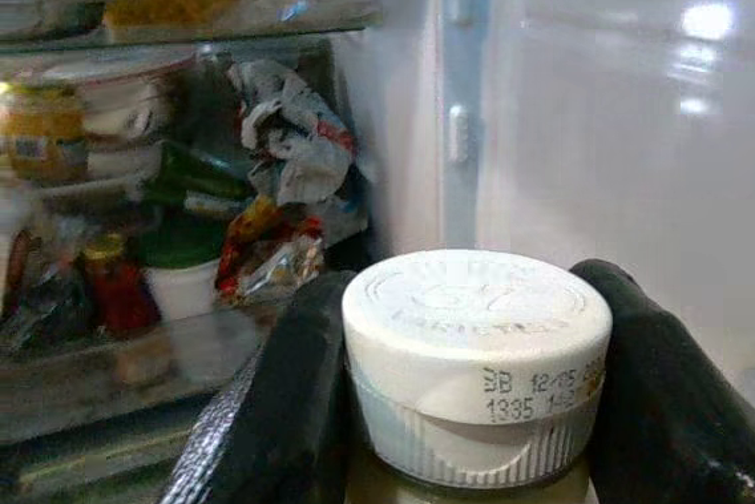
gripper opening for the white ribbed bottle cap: 32mm
